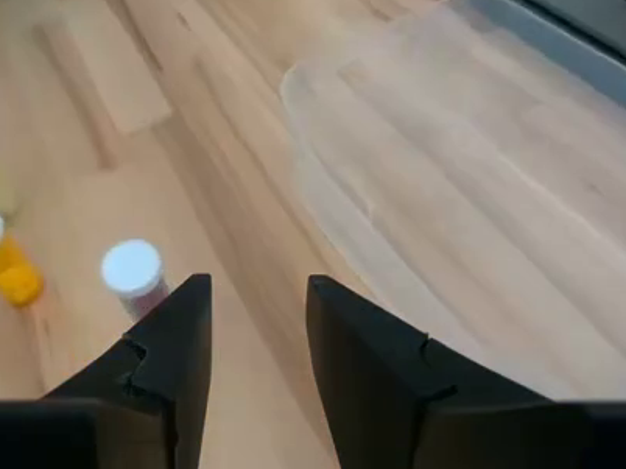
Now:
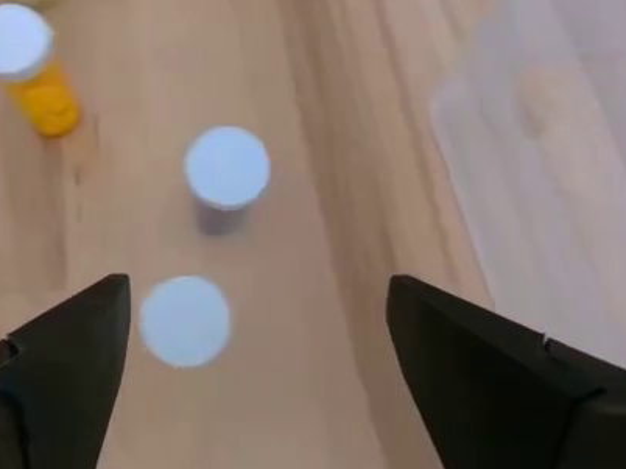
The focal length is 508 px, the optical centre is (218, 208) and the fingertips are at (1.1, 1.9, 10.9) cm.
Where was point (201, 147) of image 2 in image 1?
[110, 257]
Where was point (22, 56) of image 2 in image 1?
out of view
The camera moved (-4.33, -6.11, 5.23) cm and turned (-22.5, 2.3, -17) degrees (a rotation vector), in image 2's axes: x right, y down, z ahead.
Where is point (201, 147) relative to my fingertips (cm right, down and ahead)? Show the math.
In image 1: (110, 257)
Lens distortion: small
With the camera's turn undone = (110, 257) rotated by (22.5, -2.3, 17) degrees = (103, 15)
Disparity in y = 15 - 147 = -132 px
Pixels from centre = 15 - 208 = -193 px
Depth = (focal length · move down - pixels from centre · move ahead) / disparity = (508 · (-6.11) - (-193) · 5.23) / (-132) = (-3103.88 - (-1009.39)) / (-132) = -2094.49 / (-132) = 15.9 cm
Right of the camera = (x - centre x) · depth / focal length = (201 - 218) · 15.9 / 508 = -0.5 cm
Down from the camera = (y - centre y) · depth / focal length = (147 - 208) · 15.9 / 508 = -1.9 cm
Offset = (right, down, depth) - fingertips = (-0.5, -1.9, 15.9) - (1.1, 1.9, 10.9) = (-1.6, -3.8, 5.0) cm
Between the fingers? no
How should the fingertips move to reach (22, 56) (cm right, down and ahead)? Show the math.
In image 1: out of view, so can't triangulate
Depth ≈ 16.6 cm
Right of the camera = (x - centre x) · depth / focal length = (22 - 218) · 16.6 / 508 = -6.4 cm
Down from the camera = (y - centre y) · depth / focal length = (56 - 208) · 16.6 / 508 = -5.0 cm
Offset = (right, down, depth) - fingertips = (-6.4, -5.0, 16.6) - (1.1, 1.9, 10.9) = (-7.5, -6.9, 5.7) cm
Between the fingers? no
